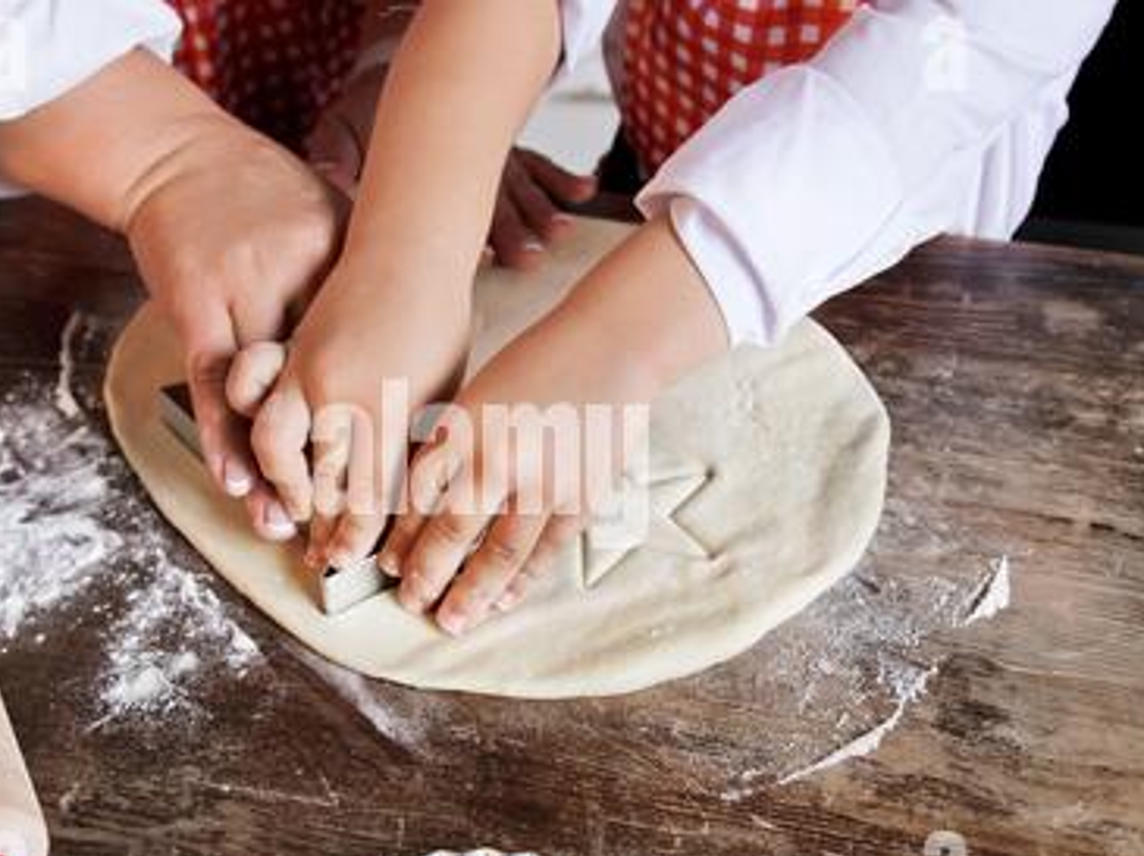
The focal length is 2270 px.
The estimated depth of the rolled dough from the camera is 90.2 cm.
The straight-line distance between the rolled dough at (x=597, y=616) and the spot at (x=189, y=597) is 16.4 cm.
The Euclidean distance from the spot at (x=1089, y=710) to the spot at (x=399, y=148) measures 35.4 cm.
